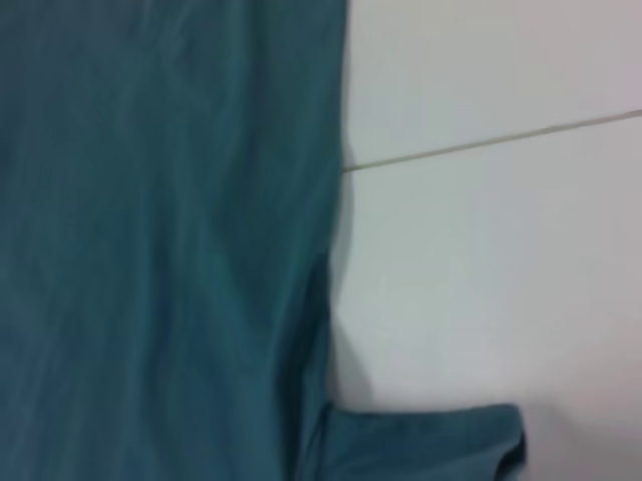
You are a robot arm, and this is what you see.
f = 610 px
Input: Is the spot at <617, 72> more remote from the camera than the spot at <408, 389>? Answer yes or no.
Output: yes
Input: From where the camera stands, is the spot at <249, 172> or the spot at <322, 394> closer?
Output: the spot at <322, 394>
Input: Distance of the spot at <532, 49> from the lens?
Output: 0.352 meters
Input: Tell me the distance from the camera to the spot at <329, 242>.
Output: 0.320 meters
